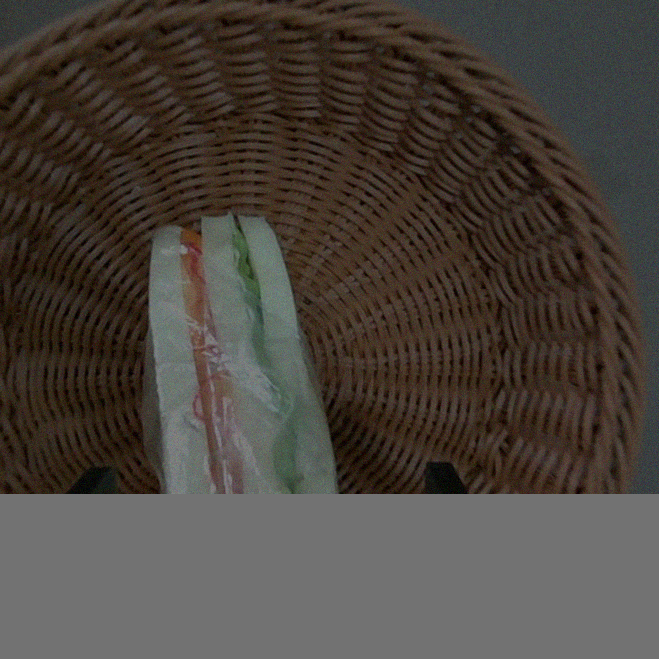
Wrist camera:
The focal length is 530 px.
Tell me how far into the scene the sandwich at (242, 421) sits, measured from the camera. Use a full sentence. Along the camera's viewing axis, the sandwich at (242, 421) is 149 millimeters out.
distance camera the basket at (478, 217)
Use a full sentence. The distance between the lens and the basket at (478, 217) is 232 millimeters.
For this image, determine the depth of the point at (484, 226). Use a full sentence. From where the picture was taken, the point at (484, 226) is about 231 millimeters away.
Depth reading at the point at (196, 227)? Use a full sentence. The point at (196, 227) has a depth from the camera of 200 millimeters.
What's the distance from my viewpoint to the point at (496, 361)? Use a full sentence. The distance from the camera to the point at (496, 361) is 238 millimeters.
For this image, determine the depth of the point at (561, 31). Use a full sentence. The z-distance from the camera to the point at (561, 31) is 260 millimeters.
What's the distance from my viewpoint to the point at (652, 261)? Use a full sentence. The point at (652, 261) appears at a camera distance of 259 millimeters.
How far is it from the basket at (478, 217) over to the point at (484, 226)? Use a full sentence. The distance of the basket at (478, 217) from the point at (484, 226) is about 4 millimeters.
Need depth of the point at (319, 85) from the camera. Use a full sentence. From the lens, the point at (319, 85) is about 220 millimeters away.
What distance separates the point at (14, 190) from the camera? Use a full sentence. The camera is separated from the point at (14, 190) by 209 millimeters.
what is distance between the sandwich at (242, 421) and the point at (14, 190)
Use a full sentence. Taking depth into account, the sandwich at (242, 421) and the point at (14, 190) are 140 millimeters apart.
